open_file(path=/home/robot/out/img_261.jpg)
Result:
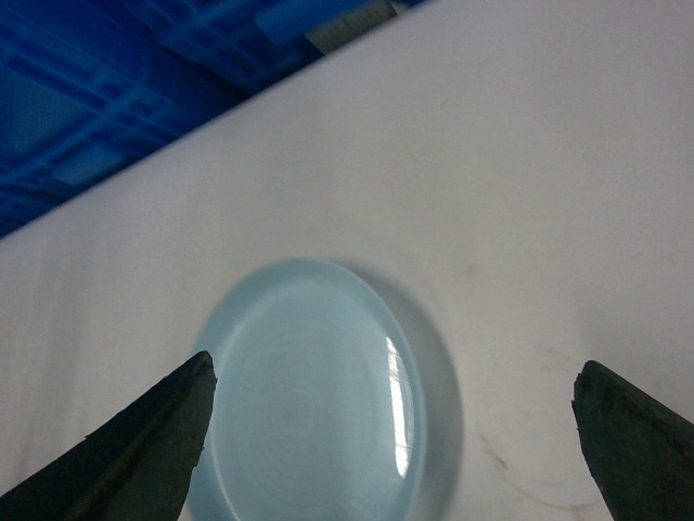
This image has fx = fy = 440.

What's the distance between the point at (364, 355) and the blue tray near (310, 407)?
0.05 m
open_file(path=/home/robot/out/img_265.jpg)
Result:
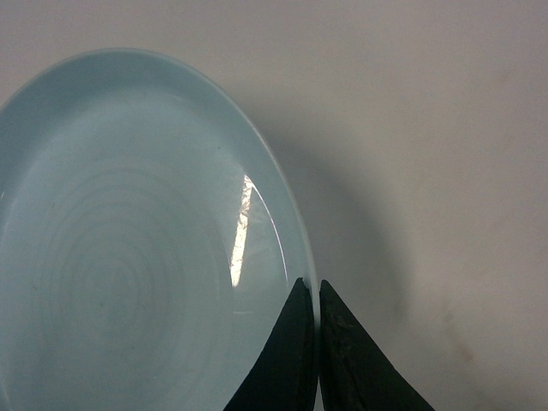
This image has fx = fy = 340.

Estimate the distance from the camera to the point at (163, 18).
0.17 m
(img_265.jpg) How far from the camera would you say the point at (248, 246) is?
0.11 m
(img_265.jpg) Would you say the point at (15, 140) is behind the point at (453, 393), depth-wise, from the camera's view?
yes
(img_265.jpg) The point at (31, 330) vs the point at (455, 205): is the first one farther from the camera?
yes
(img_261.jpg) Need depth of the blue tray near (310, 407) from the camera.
0.25 m
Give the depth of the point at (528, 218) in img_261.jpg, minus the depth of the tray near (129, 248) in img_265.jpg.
0.08 m
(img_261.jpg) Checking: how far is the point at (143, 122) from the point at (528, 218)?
0.37 m
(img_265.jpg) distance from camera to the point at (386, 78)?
0.13 m
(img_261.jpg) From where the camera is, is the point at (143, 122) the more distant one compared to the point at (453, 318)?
yes
